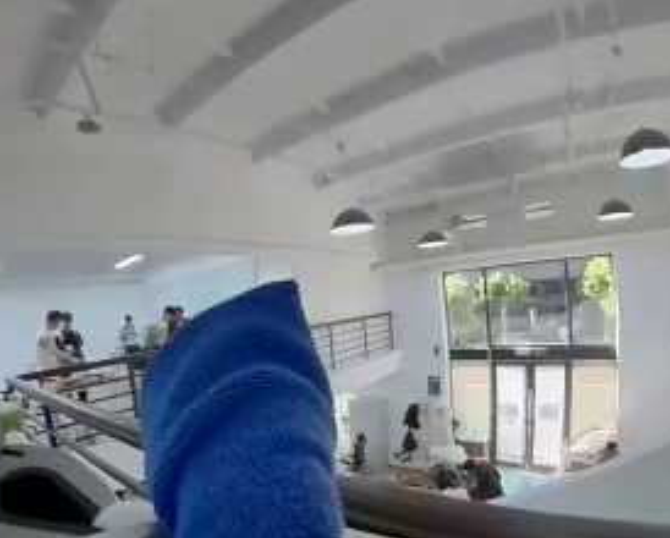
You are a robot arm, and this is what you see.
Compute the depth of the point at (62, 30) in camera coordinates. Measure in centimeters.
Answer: about 220.0 cm
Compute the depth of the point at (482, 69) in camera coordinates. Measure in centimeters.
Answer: about 387.0 cm
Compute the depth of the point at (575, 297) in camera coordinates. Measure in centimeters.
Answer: about 668.0 cm
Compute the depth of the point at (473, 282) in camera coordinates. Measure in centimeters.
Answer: about 773.4 cm
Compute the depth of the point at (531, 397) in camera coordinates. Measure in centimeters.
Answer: about 695.3 cm
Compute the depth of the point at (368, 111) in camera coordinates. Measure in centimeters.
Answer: about 433.0 cm
